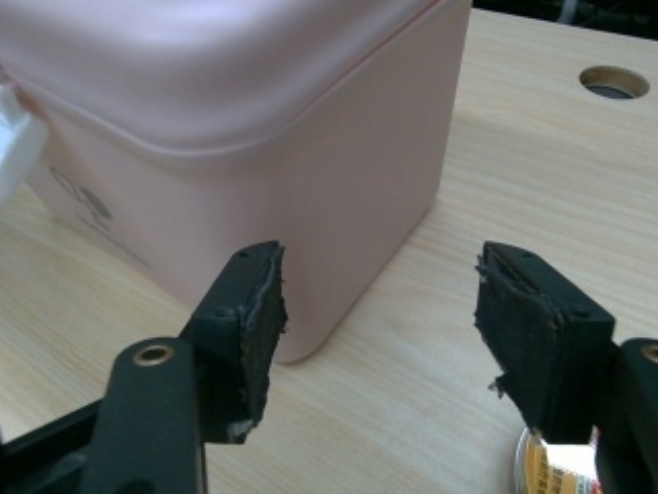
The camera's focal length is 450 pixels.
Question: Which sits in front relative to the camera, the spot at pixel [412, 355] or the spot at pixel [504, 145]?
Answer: the spot at pixel [412, 355]

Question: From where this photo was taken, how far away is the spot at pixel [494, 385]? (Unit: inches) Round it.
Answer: 8 in

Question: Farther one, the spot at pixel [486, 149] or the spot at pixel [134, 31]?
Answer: the spot at pixel [486, 149]

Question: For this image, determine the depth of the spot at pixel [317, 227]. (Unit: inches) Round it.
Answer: 6 in

